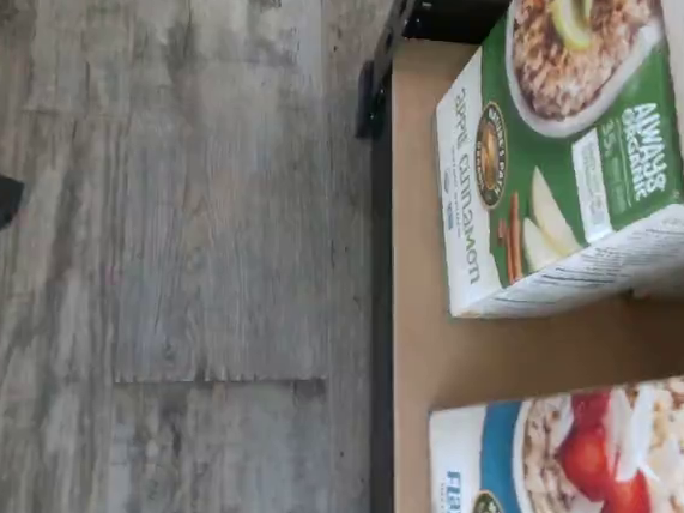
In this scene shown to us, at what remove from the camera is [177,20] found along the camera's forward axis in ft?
1.702

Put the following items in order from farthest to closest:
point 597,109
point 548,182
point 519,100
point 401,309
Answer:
point 401,309, point 519,100, point 548,182, point 597,109

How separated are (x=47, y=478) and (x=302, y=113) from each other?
0.943 feet

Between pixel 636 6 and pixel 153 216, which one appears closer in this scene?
pixel 636 6

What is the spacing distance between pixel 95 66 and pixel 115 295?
0.161 metres

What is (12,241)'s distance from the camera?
46.0cm

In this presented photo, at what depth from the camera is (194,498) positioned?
433mm

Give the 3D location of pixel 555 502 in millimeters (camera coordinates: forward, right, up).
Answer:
(250, 74, -86)

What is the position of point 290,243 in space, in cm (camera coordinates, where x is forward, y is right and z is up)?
(48.5, -3.5, 0.8)

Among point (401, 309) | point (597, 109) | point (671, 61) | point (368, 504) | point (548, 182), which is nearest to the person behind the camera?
point (671, 61)

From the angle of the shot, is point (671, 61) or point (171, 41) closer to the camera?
point (671, 61)

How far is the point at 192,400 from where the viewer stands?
448mm

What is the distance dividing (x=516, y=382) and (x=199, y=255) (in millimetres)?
217

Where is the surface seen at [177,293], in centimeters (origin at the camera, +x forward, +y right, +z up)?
(46.5, -10.6, -2.4)

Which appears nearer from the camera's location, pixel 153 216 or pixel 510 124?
pixel 510 124

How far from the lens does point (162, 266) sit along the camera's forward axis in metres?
0.469

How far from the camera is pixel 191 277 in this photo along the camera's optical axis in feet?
1.540

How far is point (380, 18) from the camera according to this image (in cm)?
54.3

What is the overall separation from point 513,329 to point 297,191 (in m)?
0.178

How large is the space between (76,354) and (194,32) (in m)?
0.237

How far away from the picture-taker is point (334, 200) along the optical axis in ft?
1.636

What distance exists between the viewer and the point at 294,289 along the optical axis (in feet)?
1.565

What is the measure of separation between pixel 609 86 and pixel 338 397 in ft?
0.911
